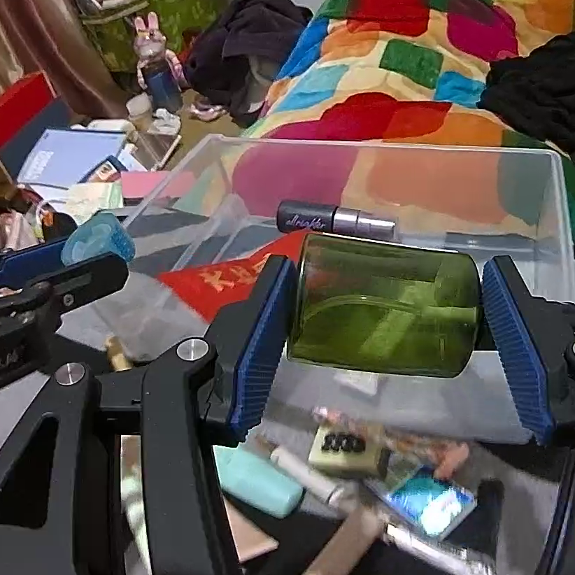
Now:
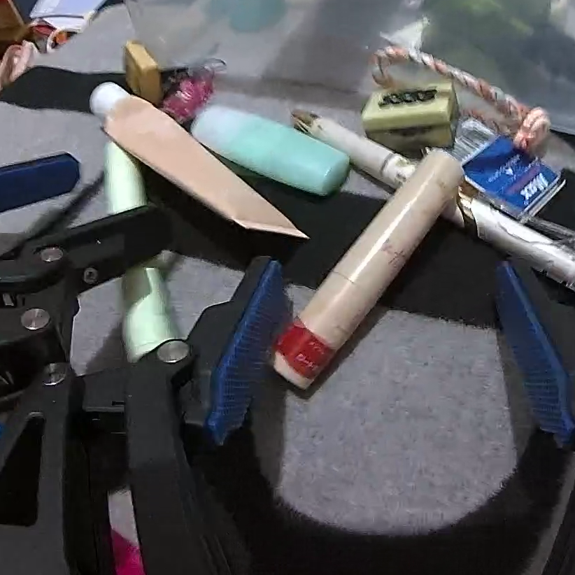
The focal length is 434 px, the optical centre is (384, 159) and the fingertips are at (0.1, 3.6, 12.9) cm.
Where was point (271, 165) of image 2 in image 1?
[242, 489]
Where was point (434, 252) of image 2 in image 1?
[376, 558]
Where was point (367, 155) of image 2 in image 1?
[317, 487]
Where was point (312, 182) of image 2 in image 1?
[275, 507]
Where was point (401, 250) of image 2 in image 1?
out of view
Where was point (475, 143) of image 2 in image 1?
[404, 472]
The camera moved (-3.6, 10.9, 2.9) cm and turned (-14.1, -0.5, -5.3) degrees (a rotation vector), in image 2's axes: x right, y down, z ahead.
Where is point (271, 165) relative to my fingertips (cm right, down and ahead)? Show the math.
In image 1: (242, 489)
Lens distortion: too large to triangulate
Depth ≈ 15.8 cm
Right of the camera = (x − centre x) × depth / focal length = (271 − 384) × 15.8 / 434 = -4.1 cm
Down from the camera = (y − centre y) × depth / focal length = (165 − 159) × 15.8 / 434 = 0.2 cm
From the fingertips = (right, down, depth) − fingertips = (-4.1, 0.2, 15.8) − (0.1, 3.6, 12.9) = (-4.2, -3.4, 2.9) cm
Would the fingertips close on that exact spot? no
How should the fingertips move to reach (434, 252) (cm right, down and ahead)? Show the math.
In image 1: (376, 558)
Lens distortion: too large to triangulate
Depth ≈ 14.1 cm
Right of the camera = (x − centre x) × depth / focal length = (434 − 384) × 14.1 / 434 = 1.6 cm
Down from the camera = (y − centre y) × depth / focal length = (252 − 159) × 14.1 / 434 = 3.0 cm
From the fingertips = (right, down, depth) − fingertips = (1.6, 3.0, 14.1) − (0.1, 3.6, 12.9) = (1.5, -0.6, 1.2) cm
Would the fingertips close on that exact spot? maybe
